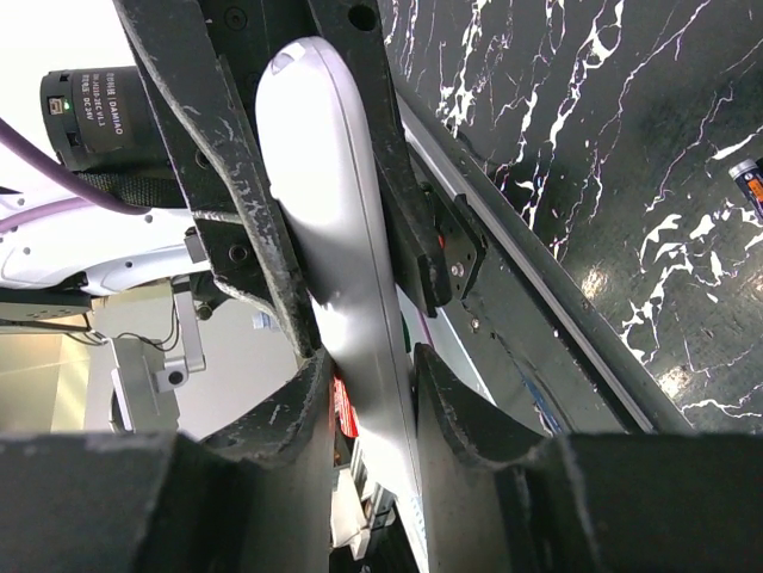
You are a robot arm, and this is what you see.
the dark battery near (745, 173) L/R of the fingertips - Right.
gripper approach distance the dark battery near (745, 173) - 3.5 in.
